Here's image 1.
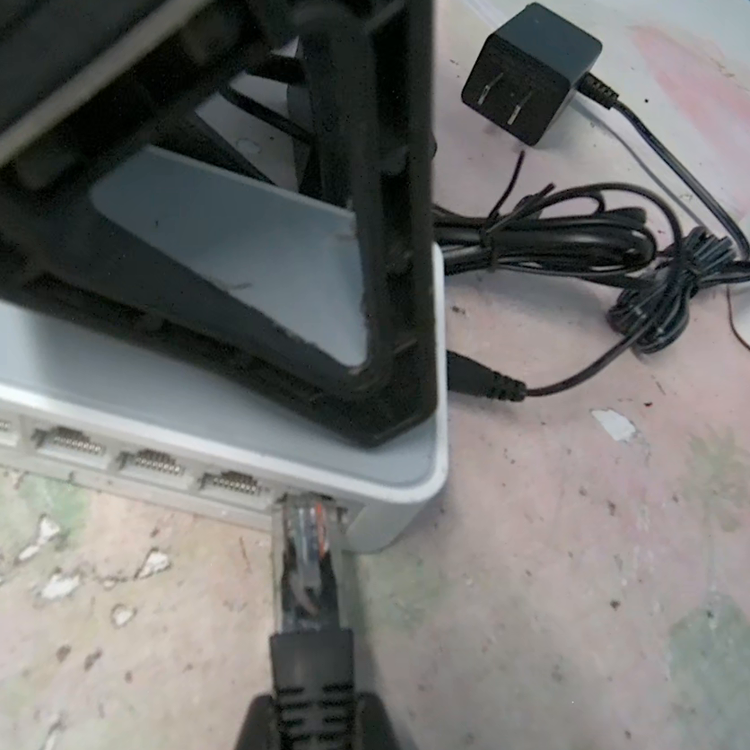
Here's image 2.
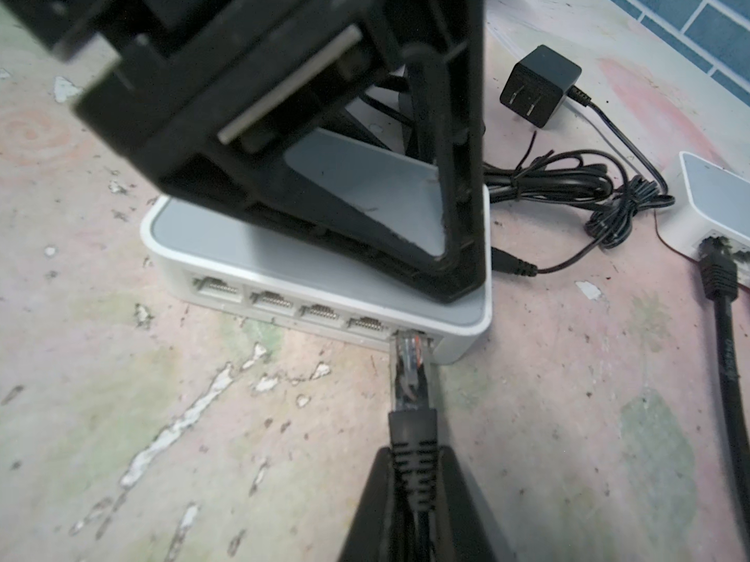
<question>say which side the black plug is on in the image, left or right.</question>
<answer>Right.</answer>
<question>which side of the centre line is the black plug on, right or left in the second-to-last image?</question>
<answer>Right.</answer>
